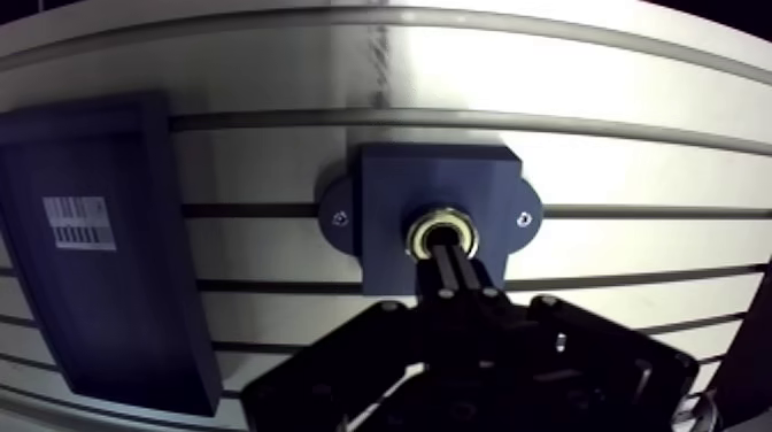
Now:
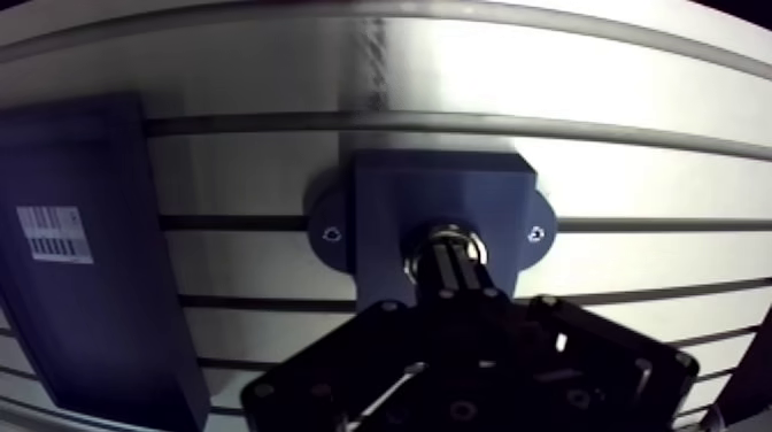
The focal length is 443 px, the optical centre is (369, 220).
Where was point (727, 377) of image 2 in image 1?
[717, 363]
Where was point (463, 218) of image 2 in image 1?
[457, 205]
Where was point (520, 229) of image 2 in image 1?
[509, 214]
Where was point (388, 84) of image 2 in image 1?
[391, 84]
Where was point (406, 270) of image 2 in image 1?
[407, 251]
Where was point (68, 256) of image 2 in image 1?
[91, 244]
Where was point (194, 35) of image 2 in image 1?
[218, 40]
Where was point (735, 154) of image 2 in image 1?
[711, 146]
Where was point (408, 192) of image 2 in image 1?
[408, 178]
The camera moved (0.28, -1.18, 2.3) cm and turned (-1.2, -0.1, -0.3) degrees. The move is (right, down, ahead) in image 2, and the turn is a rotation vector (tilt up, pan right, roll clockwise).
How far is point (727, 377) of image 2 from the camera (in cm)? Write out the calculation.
In image 1: (717, 363)
Lens distortion: too large to triangulate
Estimated depth: about 28.4 cm
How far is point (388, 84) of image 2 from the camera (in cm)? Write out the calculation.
In image 1: (391, 84)
Lens distortion: small
Corrected for the turn = (391, 84) rotated by (1.2, 0.1, 0.3) degrees = (393, 74)
Parallax in y = 74 - 84 = -10 px
Pixels from centre = 74 - 220 = -146 px
Depth = (focal length * move down - pixels from centre * move ahead) / parallax = (443 * (-1.18) - (-146) * 2.3) / (-10) = (-522.74 - (-335.8)) / (-10) = -186.94 / (-10) = 18.7 cm
